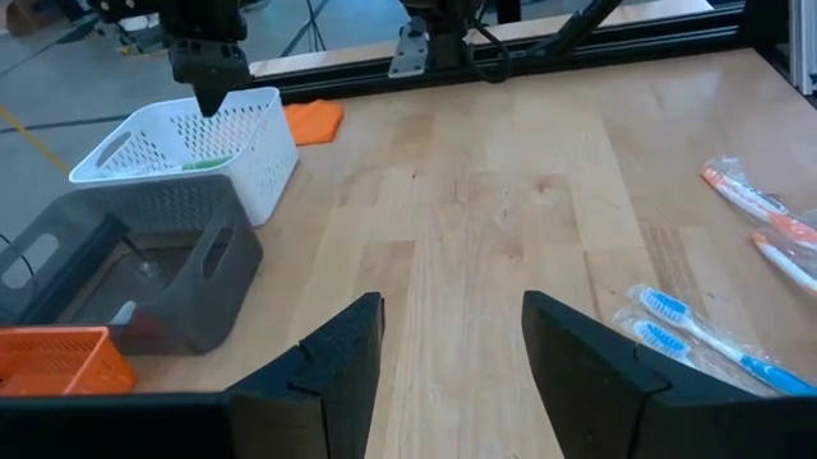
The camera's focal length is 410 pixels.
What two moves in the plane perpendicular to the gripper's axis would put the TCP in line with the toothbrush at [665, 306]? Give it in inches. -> 6.4 inches to the right; 3.5 inches down
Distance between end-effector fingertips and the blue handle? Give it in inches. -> 9.7 inches
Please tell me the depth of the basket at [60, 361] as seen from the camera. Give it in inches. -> 12.9 inches
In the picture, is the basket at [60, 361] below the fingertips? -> yes
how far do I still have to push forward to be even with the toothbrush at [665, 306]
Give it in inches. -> 6.0 inches
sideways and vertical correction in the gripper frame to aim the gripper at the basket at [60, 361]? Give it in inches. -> 11.5 inches to the left; 6.0 inches down
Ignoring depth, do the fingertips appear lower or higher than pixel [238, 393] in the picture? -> higher
